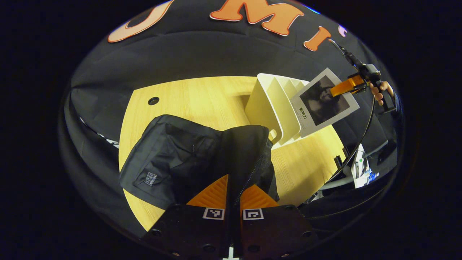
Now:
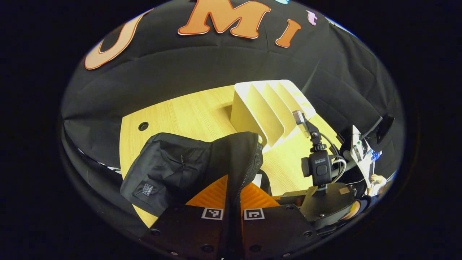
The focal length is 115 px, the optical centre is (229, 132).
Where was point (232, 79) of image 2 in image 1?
[253, 70]
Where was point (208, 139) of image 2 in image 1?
[219, 126]
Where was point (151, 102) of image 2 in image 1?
[167, 80]
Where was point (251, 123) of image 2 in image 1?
[268, 115]
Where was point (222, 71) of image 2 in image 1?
[246, 60]
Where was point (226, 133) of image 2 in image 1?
[239, 123]
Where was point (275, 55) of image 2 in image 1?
[300, 56]
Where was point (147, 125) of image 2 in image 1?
[157, 100]
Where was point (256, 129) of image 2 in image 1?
[272, 122]
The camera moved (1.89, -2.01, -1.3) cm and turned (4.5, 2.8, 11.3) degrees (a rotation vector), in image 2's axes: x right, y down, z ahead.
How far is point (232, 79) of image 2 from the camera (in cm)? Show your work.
In image 1: (253, 70)
Lens distortion: too large to triangulate
Depth by eye ≈ 62.8 cm
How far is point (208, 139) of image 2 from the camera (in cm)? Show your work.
In image 1: (219, 126)
Lens distortion: small
Corrected for the turn = (219, 126) rotated by (-4.5, -2.8, -11.3) degrees = (213, 138)
Disparity in x = 213 - 208 = 5 px, too small to triangulate
Depth by eye ≈ 45.7 cm
